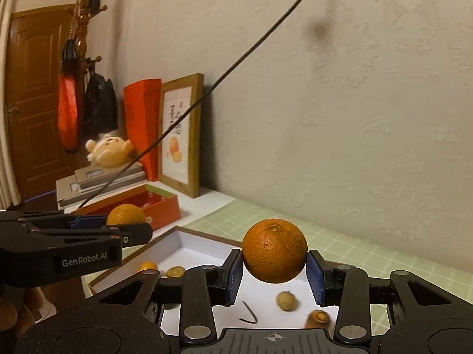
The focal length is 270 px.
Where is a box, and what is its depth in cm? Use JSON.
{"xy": [160, 205], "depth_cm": 54.9}
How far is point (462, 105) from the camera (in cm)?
32.0
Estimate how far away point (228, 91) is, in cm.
64.5
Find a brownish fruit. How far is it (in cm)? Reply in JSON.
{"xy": [274, 247], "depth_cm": 13.1}
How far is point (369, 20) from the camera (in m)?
0.368
